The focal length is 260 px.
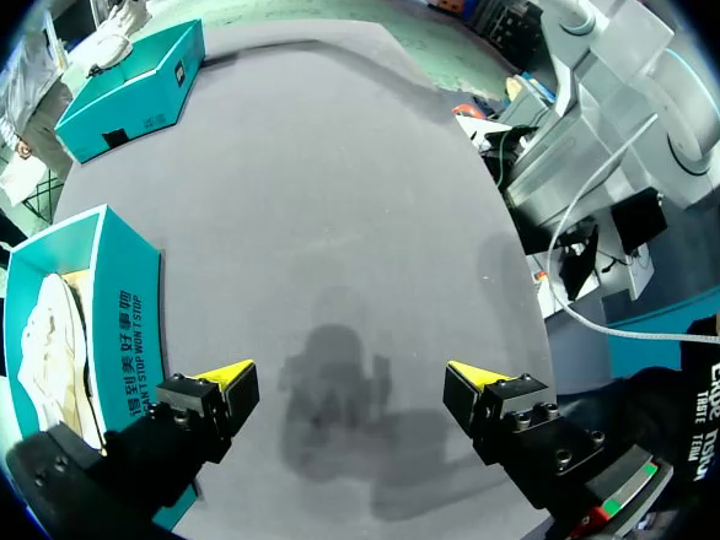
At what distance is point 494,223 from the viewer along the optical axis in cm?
43.2

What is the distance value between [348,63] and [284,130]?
330 millimetres

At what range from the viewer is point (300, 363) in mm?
300

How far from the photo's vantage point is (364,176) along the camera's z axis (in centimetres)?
40.4

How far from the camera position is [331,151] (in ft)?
1.340

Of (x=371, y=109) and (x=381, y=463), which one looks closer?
(x=381, y=463)

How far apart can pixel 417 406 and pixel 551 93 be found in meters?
1.569

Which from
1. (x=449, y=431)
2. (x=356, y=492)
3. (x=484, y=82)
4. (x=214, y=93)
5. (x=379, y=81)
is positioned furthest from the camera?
(x=484, y=82)

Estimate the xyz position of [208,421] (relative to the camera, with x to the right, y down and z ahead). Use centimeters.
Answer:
(-4.4, 4.3, 5.6)

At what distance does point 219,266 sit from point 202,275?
28 millimetres

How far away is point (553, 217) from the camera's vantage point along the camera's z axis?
664 millimetres

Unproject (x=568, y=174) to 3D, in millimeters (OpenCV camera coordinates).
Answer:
(594, -276, 529)

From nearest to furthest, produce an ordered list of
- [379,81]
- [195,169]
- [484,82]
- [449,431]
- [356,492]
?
1. [356,492]
2. [449,431]
3. [195,169]
4. [379,81]
5. [484,82]

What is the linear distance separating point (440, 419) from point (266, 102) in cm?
63.9

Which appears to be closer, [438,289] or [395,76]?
[438,289]

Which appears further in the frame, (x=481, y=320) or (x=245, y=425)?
(x=481, y=320)

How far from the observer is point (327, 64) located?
50.5 centimetres

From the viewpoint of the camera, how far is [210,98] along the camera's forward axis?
406mm

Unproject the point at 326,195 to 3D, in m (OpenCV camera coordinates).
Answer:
(-0.051, -0.112, 0.379)

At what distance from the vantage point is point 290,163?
38.6 centimetres

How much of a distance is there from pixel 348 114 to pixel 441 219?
0.275 metres

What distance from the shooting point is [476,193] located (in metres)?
0.446

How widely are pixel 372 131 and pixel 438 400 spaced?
0.468m
